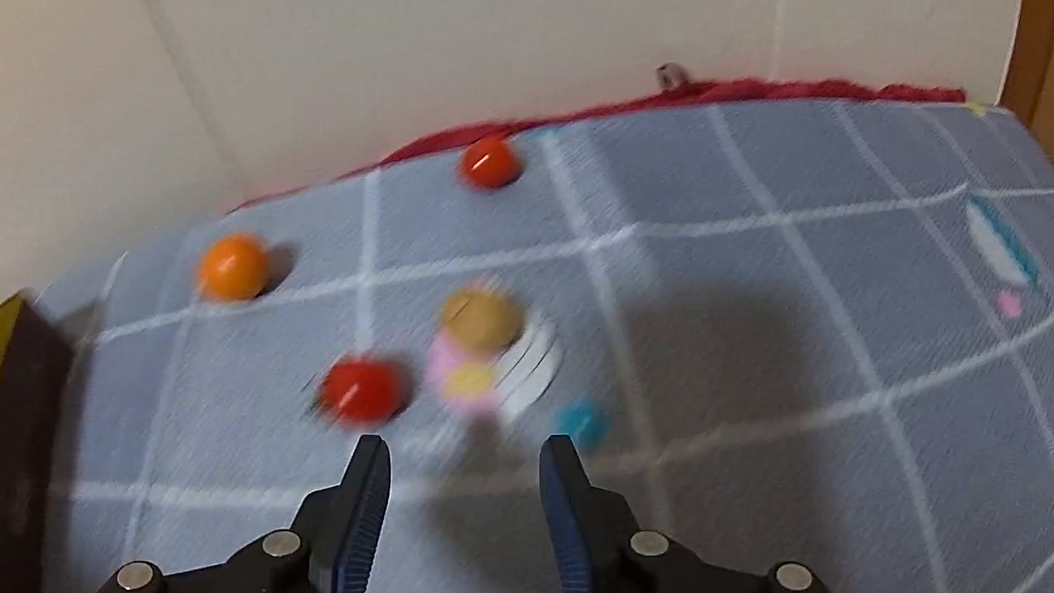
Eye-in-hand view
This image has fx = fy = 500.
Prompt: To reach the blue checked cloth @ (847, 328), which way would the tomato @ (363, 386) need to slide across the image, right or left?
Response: Right

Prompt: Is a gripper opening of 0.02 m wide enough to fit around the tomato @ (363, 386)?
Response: Nope

